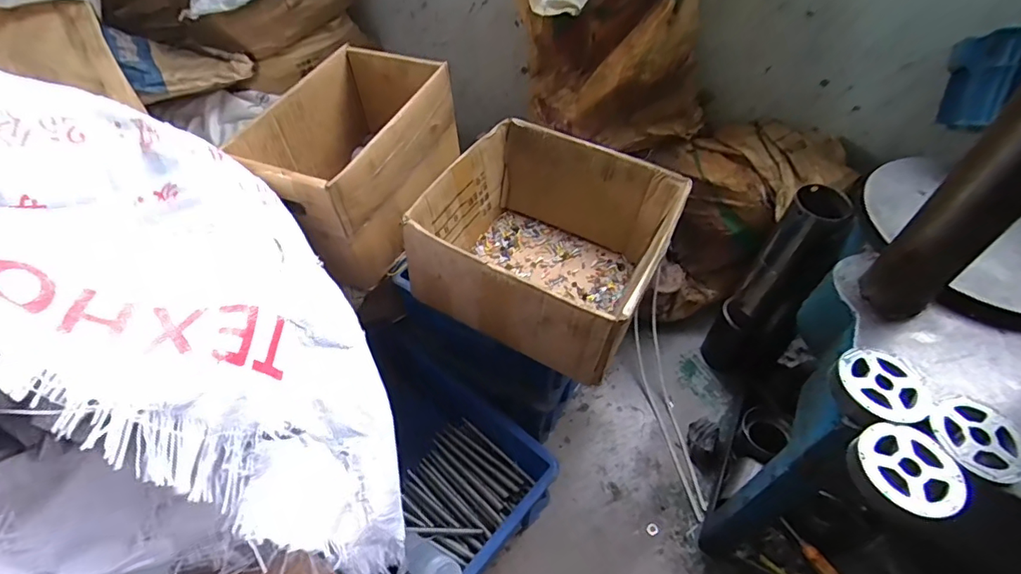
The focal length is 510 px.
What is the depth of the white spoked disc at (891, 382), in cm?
46.7
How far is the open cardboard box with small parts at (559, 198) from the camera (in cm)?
70.7
